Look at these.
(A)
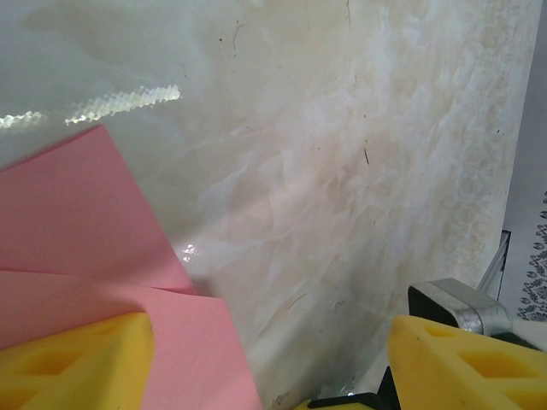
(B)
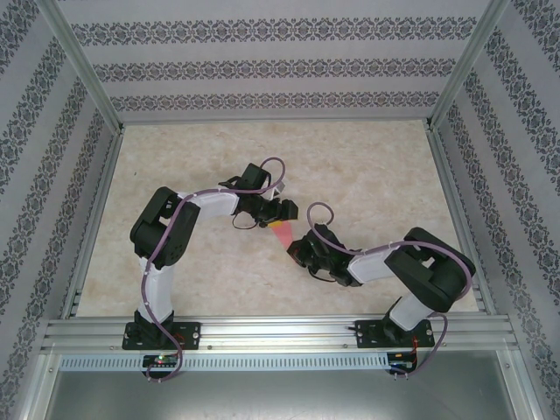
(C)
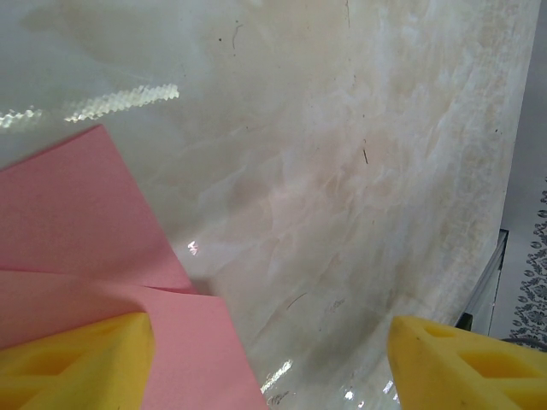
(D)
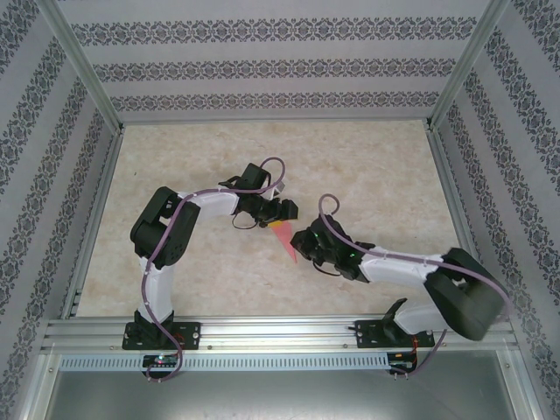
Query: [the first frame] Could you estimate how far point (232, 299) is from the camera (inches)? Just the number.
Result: 4.7
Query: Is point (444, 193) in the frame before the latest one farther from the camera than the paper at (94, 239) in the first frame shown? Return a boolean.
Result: true
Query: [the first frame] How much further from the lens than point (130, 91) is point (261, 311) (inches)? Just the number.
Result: 2.1
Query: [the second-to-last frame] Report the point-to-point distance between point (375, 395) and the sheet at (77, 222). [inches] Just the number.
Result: 10.3
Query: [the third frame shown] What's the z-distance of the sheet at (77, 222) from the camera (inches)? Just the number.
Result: 3.0
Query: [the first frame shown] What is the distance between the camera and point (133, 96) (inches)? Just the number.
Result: 3.1
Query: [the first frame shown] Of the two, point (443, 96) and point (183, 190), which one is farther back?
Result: point (443, 96)
